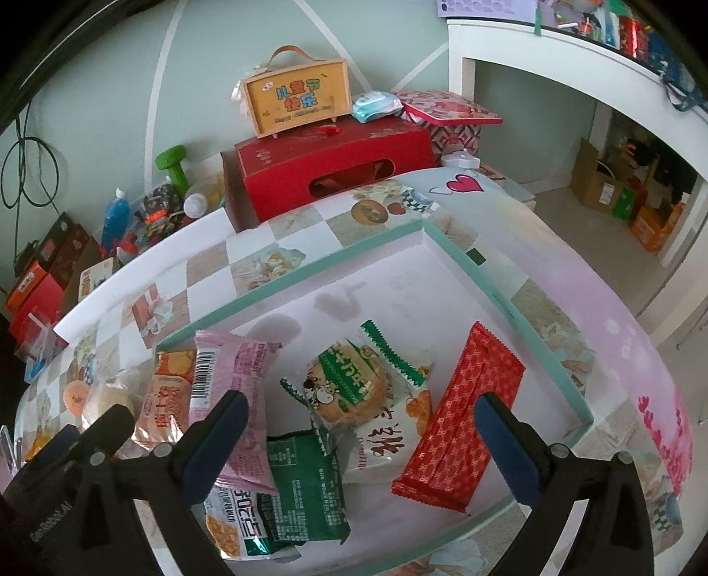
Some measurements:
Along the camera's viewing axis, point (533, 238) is 26.3 centimetres out.
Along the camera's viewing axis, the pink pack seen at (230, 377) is 14.3 centimetres out.
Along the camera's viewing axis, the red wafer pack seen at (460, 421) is 14.5 centimetres out.
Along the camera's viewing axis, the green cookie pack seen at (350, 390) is 15.5 centimetres out.
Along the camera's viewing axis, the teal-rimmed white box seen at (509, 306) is 18.5 centimetres out.
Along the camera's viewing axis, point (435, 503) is 12.4 centimetres out.
